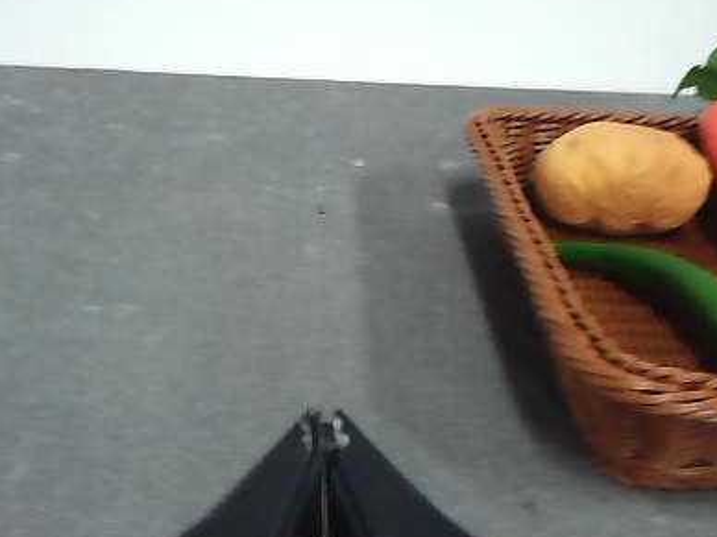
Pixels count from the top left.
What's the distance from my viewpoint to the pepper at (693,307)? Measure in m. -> approx. 0.377 m
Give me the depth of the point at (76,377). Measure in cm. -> approx. 35.2 cm
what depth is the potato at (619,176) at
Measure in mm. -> approx. 456 mm
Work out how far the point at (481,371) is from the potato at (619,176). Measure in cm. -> approx. 14.9 cm
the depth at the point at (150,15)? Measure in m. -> approx. 0.711 m
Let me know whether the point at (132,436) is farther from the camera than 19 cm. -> yes
